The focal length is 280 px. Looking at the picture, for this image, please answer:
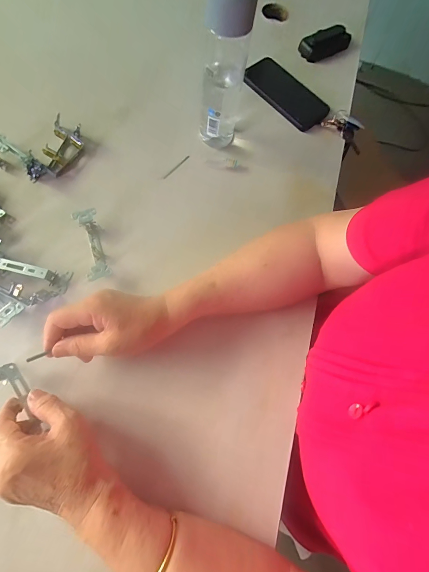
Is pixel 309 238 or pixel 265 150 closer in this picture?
pixel 309 238

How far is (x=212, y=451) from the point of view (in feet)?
1.105

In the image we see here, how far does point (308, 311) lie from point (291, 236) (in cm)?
11.1

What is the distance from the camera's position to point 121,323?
11.86 inches

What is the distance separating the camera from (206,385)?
0.358 m

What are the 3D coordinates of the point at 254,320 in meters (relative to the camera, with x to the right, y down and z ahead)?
(0.053, 0.047, 0.379)

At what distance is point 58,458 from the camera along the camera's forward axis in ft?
0.857

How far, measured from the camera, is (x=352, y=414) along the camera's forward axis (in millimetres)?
228

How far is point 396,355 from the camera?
216mm

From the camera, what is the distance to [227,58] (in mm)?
389

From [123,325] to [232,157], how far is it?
13.09 inches

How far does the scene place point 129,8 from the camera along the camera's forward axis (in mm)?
626

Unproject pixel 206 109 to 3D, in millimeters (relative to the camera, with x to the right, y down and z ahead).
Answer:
(-12, -260, 416)

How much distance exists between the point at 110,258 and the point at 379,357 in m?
0.345

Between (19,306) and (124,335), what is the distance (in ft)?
0.517

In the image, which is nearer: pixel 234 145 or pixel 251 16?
pixel 251 16

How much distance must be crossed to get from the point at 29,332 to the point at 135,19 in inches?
28.91

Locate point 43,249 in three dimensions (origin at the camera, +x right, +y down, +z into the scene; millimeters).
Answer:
(-241, -52, 399)

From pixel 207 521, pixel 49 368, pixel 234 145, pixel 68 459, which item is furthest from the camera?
pixel 234 145

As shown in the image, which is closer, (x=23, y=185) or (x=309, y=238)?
(x=309, y=238)

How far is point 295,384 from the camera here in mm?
368

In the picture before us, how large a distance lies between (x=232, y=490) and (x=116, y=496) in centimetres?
13.2

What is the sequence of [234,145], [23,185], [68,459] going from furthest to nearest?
[234,145], [23,185], [68,459]
